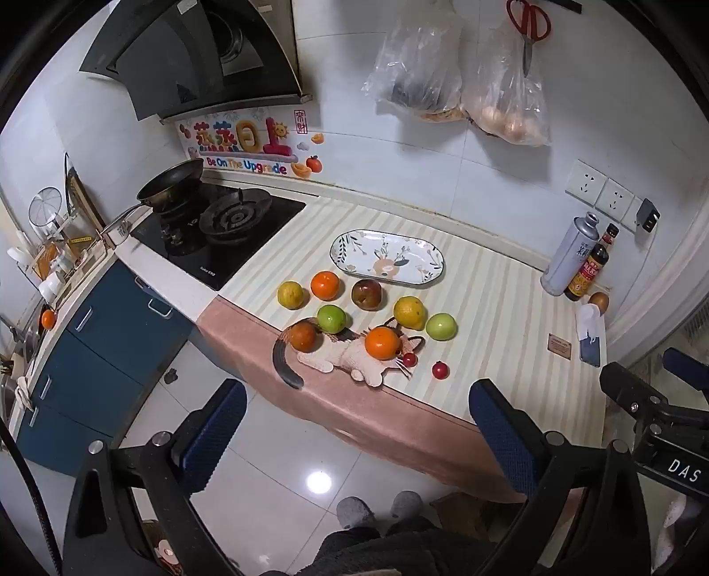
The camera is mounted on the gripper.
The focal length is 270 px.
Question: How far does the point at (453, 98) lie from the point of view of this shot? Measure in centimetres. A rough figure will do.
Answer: 41 cm

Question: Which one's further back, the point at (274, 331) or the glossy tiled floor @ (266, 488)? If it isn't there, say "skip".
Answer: the glossy tiled floor @ (266, 488)

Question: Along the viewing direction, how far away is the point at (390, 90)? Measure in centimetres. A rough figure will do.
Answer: 40 cm

